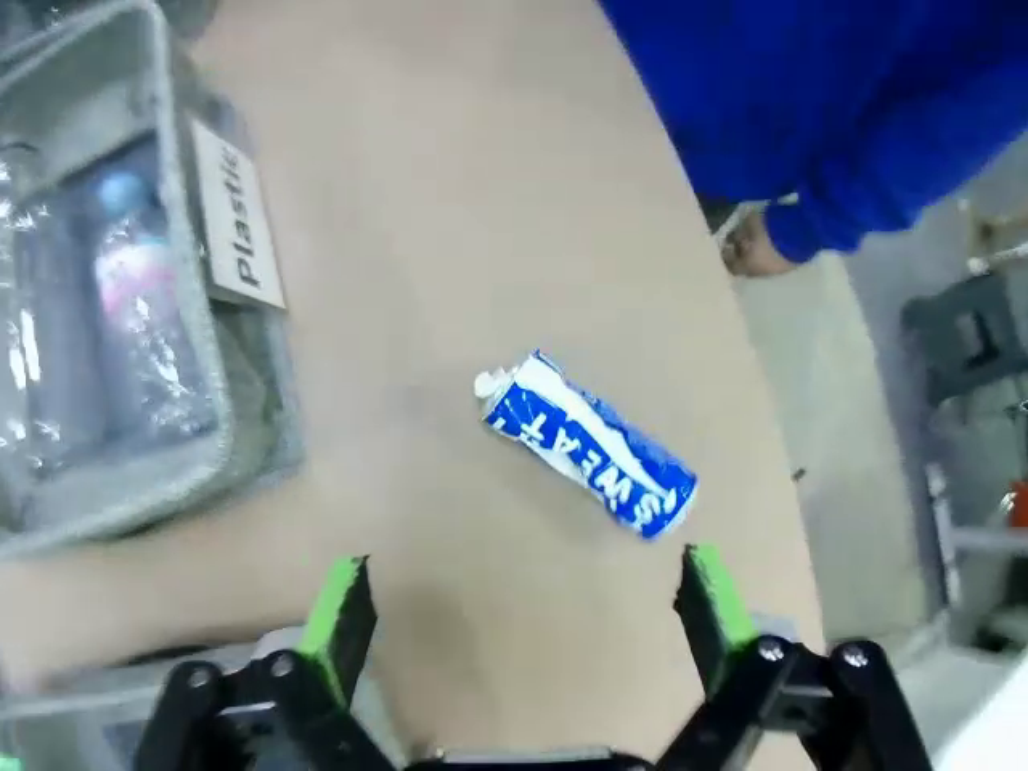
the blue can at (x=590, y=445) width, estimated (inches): 1.8
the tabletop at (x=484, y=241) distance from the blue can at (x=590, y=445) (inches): 6.0
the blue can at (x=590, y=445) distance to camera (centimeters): 30.6
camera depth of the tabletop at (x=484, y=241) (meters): 0.364
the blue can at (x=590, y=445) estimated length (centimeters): 13.5
